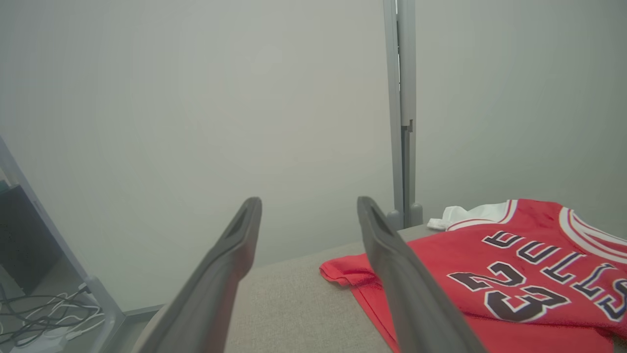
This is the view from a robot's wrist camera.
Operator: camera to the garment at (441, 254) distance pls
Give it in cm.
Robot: 33.3
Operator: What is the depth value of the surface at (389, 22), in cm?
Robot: 55.0
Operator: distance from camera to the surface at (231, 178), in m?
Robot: 0.643
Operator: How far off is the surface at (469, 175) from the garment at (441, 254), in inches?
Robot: 20.5
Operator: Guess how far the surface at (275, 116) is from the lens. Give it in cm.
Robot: 59.6
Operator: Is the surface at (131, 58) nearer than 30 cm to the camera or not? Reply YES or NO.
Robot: NO
